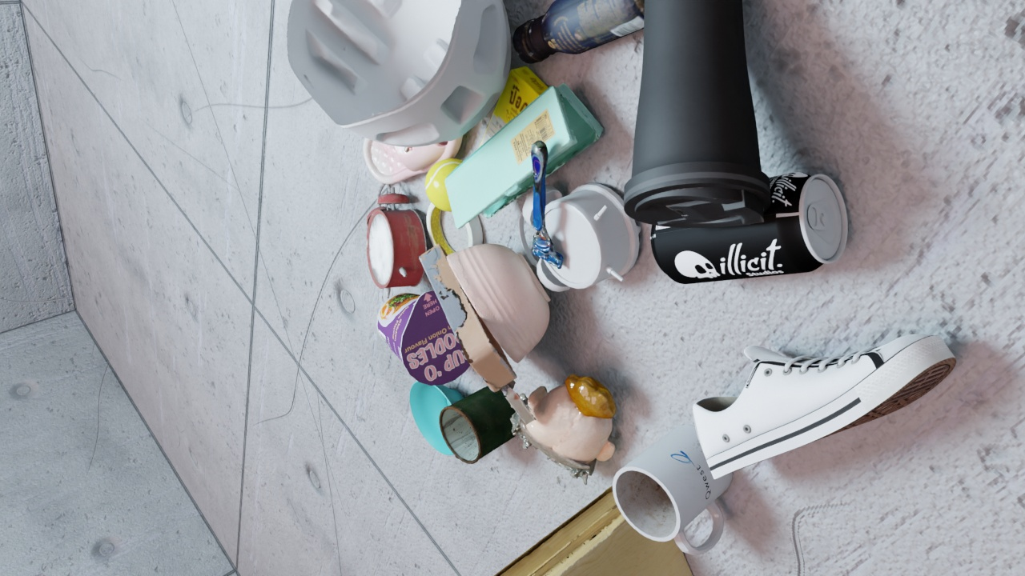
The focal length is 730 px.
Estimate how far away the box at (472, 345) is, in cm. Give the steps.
Edge pixels: (424, 253), (525, 423)
Physical size across the view ≈ 23.6 cm
Size in pixels = sqrt((525 - 424)^2 + (423 - 253)^2) = 198 px
Distance = focal length * physical size / size in pixels = 730 * 23.6 / 198 = 87.0 cm
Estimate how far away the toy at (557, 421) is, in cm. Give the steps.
Edge pixels: (512, 418), (613, 418)
Physical size across the view ≈ 12.0 cm
Size in pixels = 613 - 512 = 101 px
Distance = focal length * physical size / size in pixels = 730 * 12.0 / 101 = 86.7 cm
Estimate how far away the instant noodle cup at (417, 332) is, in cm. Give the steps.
Edge pixels: (396, 295), (443, 384)
Physical size across the view ≈ 14.2 cm
Size in pixels = sqrt((443 - 396)^2 + (384 - 295)^2) = 101 px
Distance = focal length * physical size / size in pixels = 730 * 14.2 / 101 = 102.6 cm
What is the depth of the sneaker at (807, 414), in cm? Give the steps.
Edge pixels: (694, 431), (942, 338)
Physical size across the view ≈ 22.9 cm
Size in pixels = sqrt((942 - 694)^2 + (431 - 338)^2) = 265 px
Distance = focal length * physical size / size in pixels = 730 * 22.9 / 265 = 63.1 cm
